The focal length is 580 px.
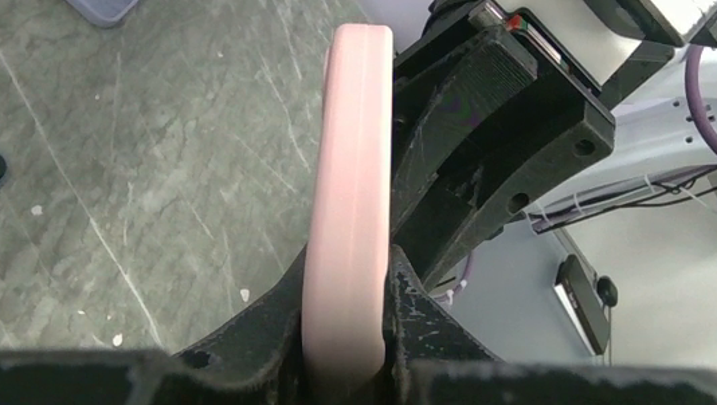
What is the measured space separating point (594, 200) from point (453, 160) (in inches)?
25.77

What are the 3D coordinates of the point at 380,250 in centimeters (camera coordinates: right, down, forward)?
(0.4, 0.7, 9.1)

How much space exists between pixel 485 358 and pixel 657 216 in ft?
3.681

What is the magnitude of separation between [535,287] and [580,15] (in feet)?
2.286

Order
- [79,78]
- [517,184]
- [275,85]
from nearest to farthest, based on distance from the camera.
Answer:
1. [517,184]
2. [79,78]
3. [275,85]

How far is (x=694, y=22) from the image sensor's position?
16.9 centimetres

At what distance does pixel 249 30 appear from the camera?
0.564 m

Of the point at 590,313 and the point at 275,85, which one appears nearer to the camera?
the point at 275,85

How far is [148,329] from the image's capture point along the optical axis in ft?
1.290

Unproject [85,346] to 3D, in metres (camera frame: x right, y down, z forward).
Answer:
(-0.165, 0.087, 0.360)

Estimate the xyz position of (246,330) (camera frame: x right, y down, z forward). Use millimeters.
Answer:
(-17, 19, 89)

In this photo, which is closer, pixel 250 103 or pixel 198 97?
pixel 198 97

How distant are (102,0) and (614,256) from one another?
101.9 cm

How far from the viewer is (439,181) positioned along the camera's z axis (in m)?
0.244

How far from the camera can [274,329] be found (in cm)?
9.0

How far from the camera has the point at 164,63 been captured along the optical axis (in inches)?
18.69

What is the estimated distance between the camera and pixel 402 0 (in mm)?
765

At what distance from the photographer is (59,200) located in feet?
1.235

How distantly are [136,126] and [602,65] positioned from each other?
341mm

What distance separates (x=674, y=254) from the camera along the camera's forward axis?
3.638 ft

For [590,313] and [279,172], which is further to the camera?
[590,313]

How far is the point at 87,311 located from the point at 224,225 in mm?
126

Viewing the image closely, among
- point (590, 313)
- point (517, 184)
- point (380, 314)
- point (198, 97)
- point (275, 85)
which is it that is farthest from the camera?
point (590, 313)
